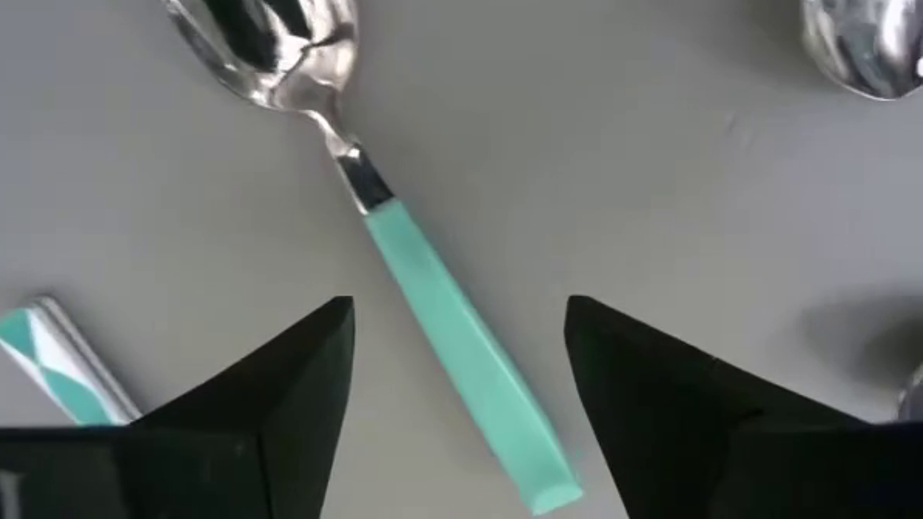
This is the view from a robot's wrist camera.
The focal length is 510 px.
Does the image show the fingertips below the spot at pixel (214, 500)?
No.
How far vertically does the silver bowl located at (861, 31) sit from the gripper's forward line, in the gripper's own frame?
Just 2.3 in up.
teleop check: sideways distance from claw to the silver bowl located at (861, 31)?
Maybe 3.2 in to the right.
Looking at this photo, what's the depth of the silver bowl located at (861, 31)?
Looks like 4.1 in.
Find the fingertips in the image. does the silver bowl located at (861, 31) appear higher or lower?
The silver bowl located at (861, 31) is higher in the image.
